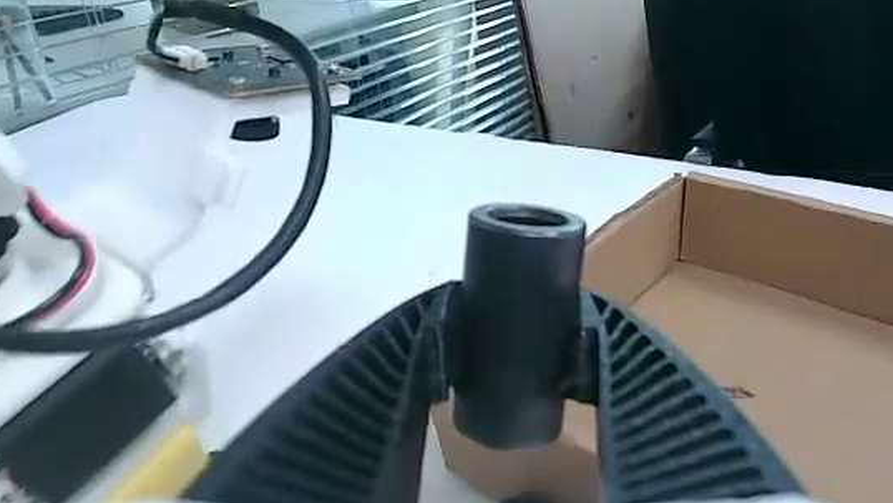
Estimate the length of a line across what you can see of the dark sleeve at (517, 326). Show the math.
Actual span ~ 2.0 cm
Opposite edges: (459, 323), (582, 331)
Apparent span = sqrt((582 - 459)**2 + (331 - 323)**2) = 123 px
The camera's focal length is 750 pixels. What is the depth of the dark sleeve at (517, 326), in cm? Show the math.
Depth = focal length * actual span / apparent span = 750 * 2.0 / 123 = 12.2 cm
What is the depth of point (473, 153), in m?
0.524
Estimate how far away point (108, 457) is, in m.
0.150
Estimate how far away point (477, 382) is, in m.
0.122
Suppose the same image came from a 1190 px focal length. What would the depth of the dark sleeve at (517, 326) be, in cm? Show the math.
Depth = focal length * actual span / apparent span = 1190 * 2.0 / 123 = 19.3 cm
